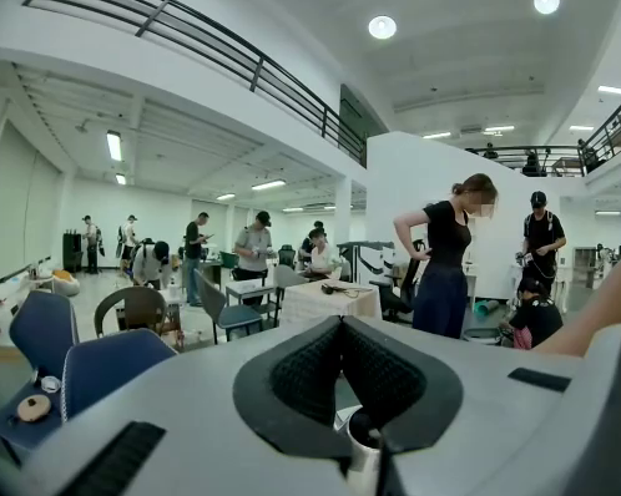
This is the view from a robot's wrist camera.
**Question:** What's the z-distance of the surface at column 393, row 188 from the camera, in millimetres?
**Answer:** 4021

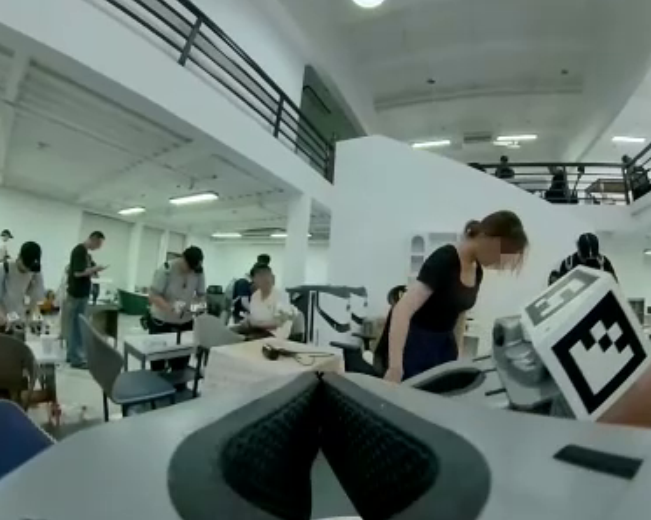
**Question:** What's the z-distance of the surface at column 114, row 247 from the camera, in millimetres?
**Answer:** 6592

